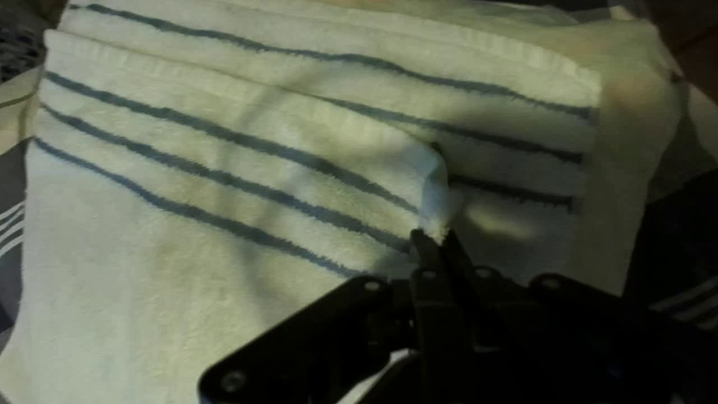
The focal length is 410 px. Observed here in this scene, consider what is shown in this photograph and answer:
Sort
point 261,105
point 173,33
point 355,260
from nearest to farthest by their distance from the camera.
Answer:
point 355,260
point 261,105
point 173,33

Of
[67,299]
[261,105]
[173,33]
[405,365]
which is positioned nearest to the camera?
[405,365]

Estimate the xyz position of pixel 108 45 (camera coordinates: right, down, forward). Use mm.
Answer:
(-164, -103, 268)

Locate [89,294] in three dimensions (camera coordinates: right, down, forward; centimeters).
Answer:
(-18.5, 6.1, 28.0)

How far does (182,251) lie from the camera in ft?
0.773

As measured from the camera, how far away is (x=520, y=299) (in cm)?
10.7

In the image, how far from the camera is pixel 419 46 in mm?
221

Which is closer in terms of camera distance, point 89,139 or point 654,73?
point 654,73

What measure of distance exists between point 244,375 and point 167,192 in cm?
18.1

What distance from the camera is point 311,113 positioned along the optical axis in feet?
0.714

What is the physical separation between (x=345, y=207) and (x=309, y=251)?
1.19 inches

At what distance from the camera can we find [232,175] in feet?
0.742

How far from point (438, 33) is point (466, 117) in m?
0.051

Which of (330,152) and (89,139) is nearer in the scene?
(330,152)

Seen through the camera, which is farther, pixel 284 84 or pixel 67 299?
pixel 67 299

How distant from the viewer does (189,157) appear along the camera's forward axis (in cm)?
23.5

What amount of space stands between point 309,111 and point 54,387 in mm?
298

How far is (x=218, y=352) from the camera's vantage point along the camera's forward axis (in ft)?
0.753

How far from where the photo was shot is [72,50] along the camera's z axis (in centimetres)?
28.6

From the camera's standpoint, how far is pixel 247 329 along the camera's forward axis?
223 mm

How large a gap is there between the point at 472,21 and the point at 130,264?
0.813 ft

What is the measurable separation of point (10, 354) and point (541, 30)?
0.472m

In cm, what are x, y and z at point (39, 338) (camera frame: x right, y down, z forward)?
(-25.1, 10.5, 32.2)
